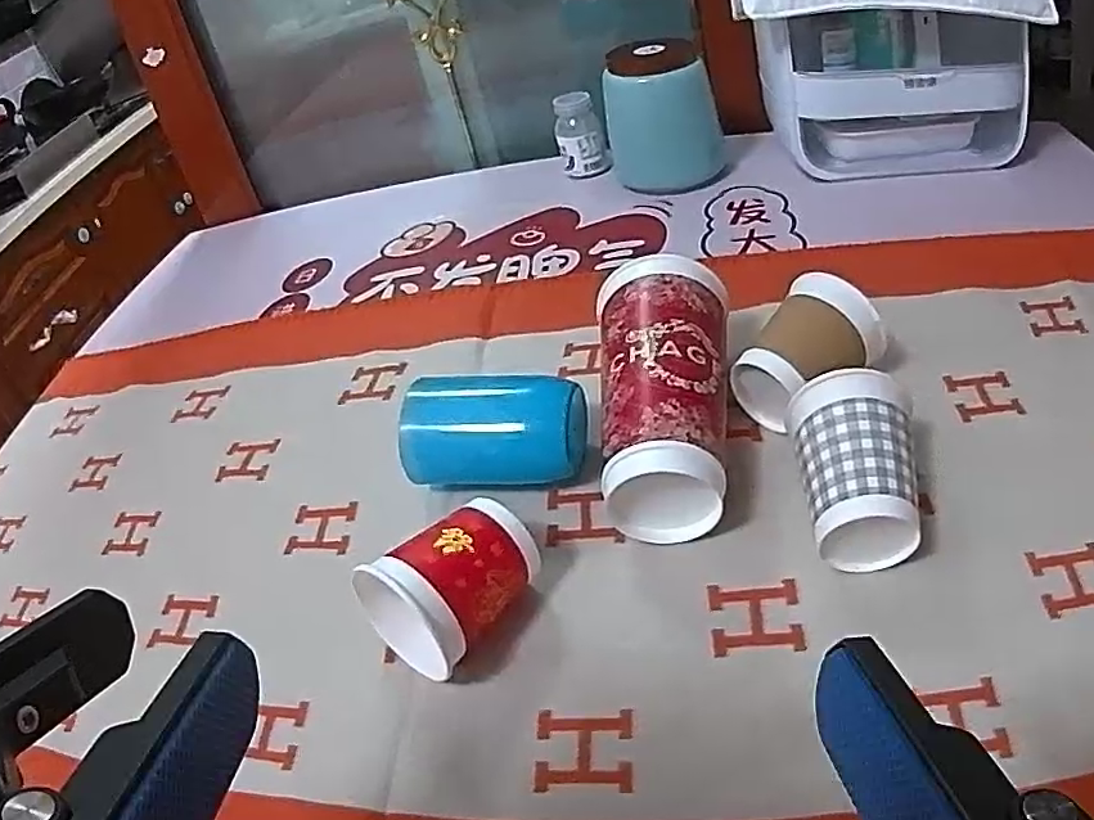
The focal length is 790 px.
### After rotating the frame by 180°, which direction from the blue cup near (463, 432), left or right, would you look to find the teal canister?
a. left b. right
a

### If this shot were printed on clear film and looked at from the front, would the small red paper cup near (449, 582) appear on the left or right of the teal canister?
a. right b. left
b

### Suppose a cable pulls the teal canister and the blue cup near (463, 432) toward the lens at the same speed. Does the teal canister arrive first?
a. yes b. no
b

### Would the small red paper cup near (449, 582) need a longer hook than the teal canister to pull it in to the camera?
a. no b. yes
a

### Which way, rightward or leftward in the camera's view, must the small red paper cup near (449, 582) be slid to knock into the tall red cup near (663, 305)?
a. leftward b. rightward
b

